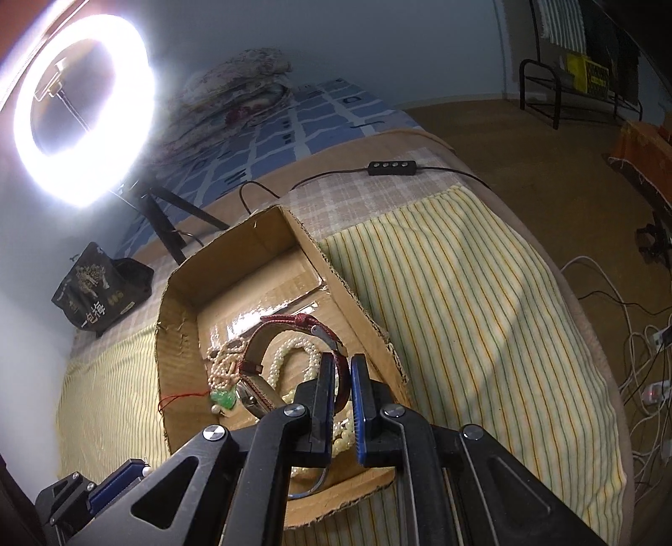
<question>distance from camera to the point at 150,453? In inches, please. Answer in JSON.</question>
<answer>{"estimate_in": 8}</answer>
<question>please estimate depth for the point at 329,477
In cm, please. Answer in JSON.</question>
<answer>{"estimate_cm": 15}</answer>
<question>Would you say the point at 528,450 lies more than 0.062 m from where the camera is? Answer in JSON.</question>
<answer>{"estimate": true}</answer>
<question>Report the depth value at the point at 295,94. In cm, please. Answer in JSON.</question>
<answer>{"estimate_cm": 103}</answer>
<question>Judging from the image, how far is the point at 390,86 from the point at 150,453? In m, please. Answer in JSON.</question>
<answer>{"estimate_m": 1.81}</answer>
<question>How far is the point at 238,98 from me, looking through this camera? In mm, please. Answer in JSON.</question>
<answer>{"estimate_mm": 732}</answer>
